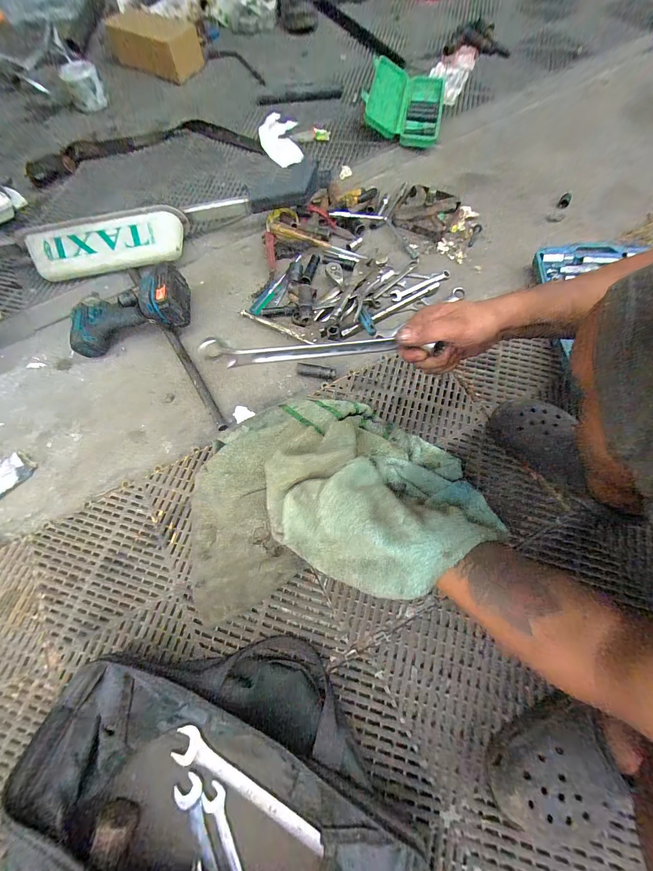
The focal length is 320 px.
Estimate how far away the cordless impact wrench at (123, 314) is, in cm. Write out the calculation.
Opposite edges: (69, 331), (190, 289)
Actual size parallel to the image plane ~ 26.2 cm
Size in pixels = sqrt((190 - 69)**2 + (331 - 289)**2) = 128 px
Depth = focal length * actual size / size in pixels = 320 * 26.2 / 128 = 65.5 cm
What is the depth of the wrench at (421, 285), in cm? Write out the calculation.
Opposite edges: (390, 297), (449, 273)
Actual size parallel to the image plane ~ 14.1 cm
Size in pixels = sqrt((449 - 390)**2 + (297 - 273)**2) = 64 px
Depth = focal length * actual size / size in pixels = 320 * 14.1 / 64 = 70.5 cm
